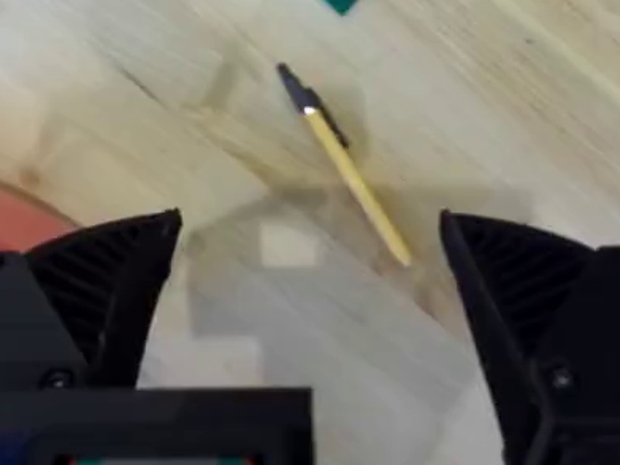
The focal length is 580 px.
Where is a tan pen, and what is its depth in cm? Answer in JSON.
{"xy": [306, 100], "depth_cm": 35.5}
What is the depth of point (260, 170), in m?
0.358
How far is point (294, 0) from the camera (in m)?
0.366
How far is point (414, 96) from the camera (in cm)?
36.8
